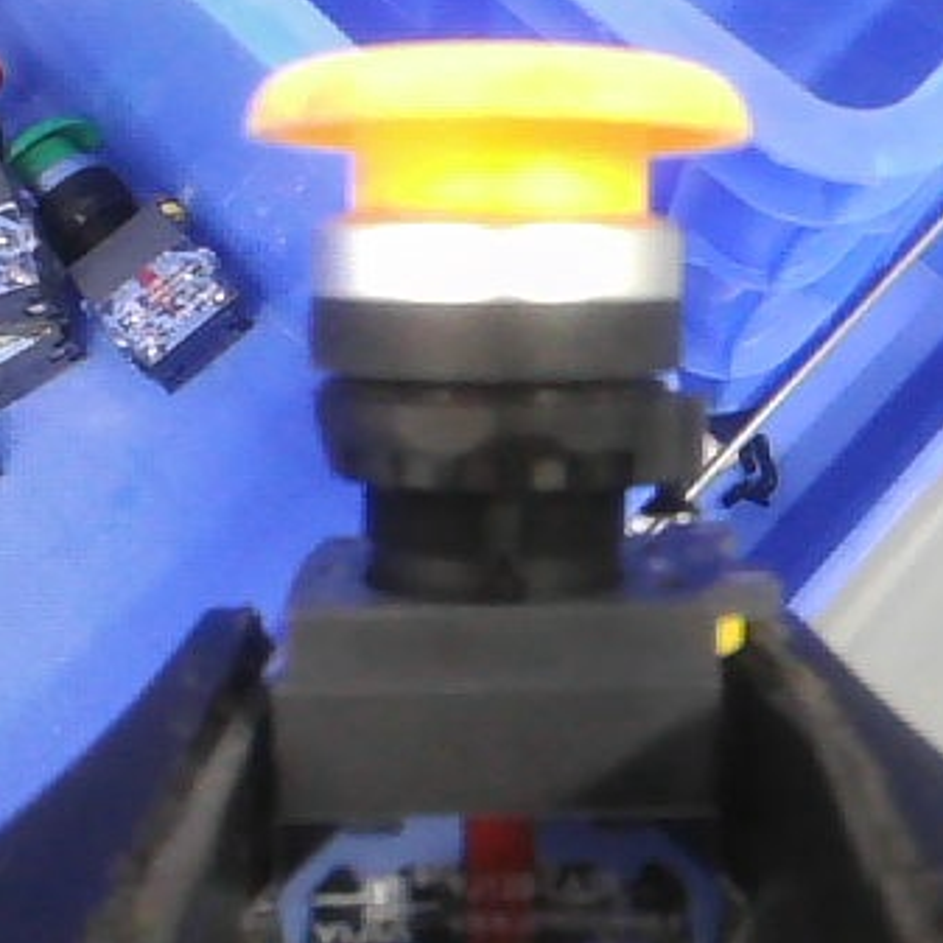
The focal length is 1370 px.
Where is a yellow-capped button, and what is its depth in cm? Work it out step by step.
Location: (454, 130)
Opposite edges: (250, 131), (748, 131)
Apparent size = 748 - 250 = 498 px
Physical size ≈ 3.7 cm
Depth = focal length × physical size / apparent size = 1370 × 3.7 / 498 = 10.2 cm
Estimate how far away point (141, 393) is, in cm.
39.9
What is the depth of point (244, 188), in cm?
33.0
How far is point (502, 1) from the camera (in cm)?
29.5
